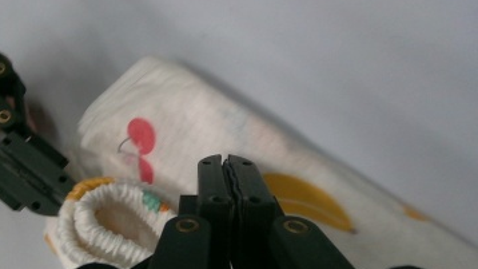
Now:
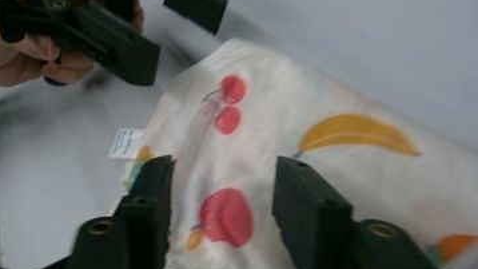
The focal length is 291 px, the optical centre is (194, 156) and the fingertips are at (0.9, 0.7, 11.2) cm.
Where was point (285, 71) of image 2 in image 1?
[201, 110]
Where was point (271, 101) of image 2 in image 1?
[188, 151]
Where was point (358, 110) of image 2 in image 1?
[287, 168]
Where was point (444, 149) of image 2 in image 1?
[386, 226]
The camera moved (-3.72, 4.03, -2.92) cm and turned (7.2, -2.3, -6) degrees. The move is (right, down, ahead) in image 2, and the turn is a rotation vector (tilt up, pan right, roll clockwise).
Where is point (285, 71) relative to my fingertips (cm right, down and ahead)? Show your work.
In image 1: (201, 110)
Lens distortion: small
Corrected for the turn = (201, 110) rotated by (-7.2, 2.3, 6) degrees = (215, 148)
Shift in y = 148 - 71 = 77 px
Pixels from centre = 148 - 156 = -8 px
Depth = (focal length · move down - pixels from centre · move ahead) / shift = (291 · 4.03 - (-8) · (-2.92)) / 77 = (1172.73 - 23.36) / 77 = 1149.37 / 77 = 14.9 cm
Right of the camera = (x - centre x) · depth / focal length = (285 - 194) · 14.9 / 291 = 4.7 cm
Down from the camera = (y - centre y) · depth / focal length = (71 - 156) · 14.9 / 291 = -4.4 cm
Offset = (right, down, depth) - fingertips = (4.7, -4.4, 14.9) - (0.9, 0.7, 11.2) = (3.8, -5.1, 3.7) cm
Is that point where the fingertips would close? no
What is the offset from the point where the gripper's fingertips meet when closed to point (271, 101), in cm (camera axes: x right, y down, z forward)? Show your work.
In image 1: (188, 151)
Lens distortion: small
Corrected for the turn = (188, 151) rotated by (-7.2, 2.3, 6) degrees = (198, 188)
Shift in y = 188 - 101 = 87 px
Pixels from centre = 188 - 156 = 32 px
Depth = (focal length · move down - pixels from centre · move ahead) / shift = (291 · 4.03 - 32 · (-2.92)) / 87 = (1172.73 - (-93.44)) / 87 = 1266.17 / 87 = 14.6 cm
Right of the camera = (x - centre x) · depth / focal length = (271 - 194) · 14.6 / 291 = 3.9 cm
Down from the camera = (y - centre y) · depth / focal length = (101 - 156) · 14.6 / 291 = -2.8 cm
Offset = (right, down, depth) - fingertips = (3.9, -2.8, 14.6) - (0.9, 0.7, 11.2) = (3.0, -3.5, 3.4) cm
Is that point where the fingertips would close? no
